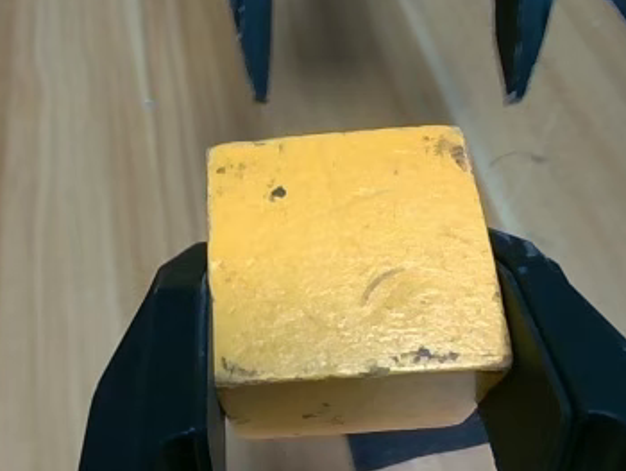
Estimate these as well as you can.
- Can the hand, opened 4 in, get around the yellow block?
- Yes.
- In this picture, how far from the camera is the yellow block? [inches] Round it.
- 4 in, roughly.
